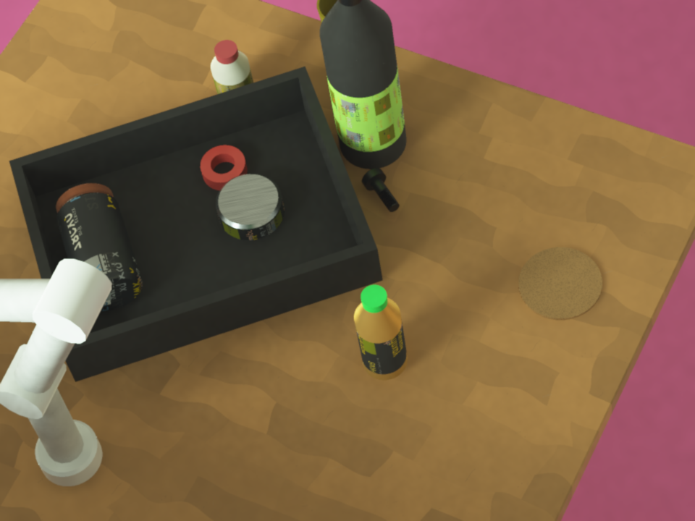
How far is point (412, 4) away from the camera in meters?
3.630

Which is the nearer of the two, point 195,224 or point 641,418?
point 195,224

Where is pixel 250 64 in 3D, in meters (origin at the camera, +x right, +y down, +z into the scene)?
(-0.131, -0.266, 2.497)

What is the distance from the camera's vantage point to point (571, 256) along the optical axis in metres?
2.283

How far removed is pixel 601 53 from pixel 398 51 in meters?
1.123

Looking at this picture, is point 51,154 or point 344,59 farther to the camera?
point 51,154

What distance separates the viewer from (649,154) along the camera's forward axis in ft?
7.726

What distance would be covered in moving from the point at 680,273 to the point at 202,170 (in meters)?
1.170

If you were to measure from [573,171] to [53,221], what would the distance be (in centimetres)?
67.4

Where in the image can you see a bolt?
(378, 186)

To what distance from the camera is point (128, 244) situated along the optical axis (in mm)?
2296

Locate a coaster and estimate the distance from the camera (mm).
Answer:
[560,283], 2264 mm

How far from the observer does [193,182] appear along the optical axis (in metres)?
2.400

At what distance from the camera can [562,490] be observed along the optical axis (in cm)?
212.4

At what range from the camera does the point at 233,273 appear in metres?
2.321

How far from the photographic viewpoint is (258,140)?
2.426 meters

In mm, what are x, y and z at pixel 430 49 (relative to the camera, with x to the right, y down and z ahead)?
(161, -409, 3567)

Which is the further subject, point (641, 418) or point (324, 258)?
point (641, 418)

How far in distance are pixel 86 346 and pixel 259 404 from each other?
0.219m
